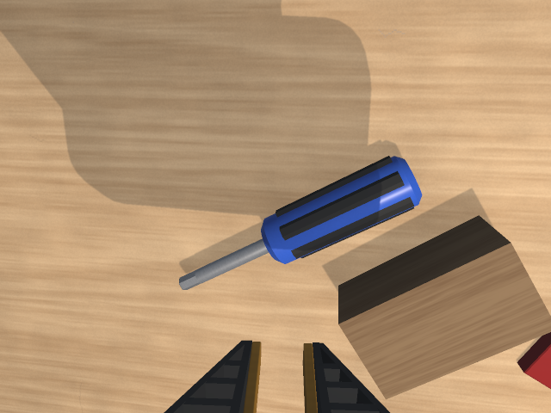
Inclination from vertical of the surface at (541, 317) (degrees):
90°
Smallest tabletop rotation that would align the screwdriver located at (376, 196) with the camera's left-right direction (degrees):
28°
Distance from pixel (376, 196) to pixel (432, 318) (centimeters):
5.3 cm
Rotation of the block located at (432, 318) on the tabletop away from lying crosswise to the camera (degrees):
32°
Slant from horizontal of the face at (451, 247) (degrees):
90°
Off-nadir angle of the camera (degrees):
17°
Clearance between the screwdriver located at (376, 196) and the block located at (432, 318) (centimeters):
2.1 cm
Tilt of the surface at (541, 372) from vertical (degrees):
90°
